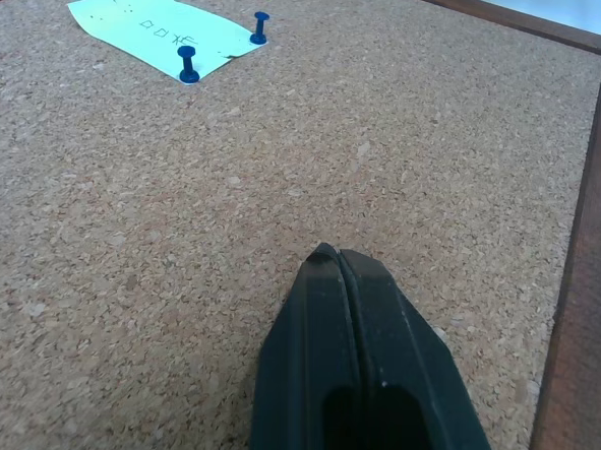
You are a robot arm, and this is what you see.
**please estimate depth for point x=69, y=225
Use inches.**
4.3 inches

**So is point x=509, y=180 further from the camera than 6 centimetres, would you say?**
yes

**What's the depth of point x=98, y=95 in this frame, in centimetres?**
14.8 centimetres

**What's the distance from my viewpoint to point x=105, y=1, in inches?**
7.6 inches

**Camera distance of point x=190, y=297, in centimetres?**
9.9 centimetres

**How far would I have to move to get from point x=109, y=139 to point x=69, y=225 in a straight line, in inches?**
1.4 inches

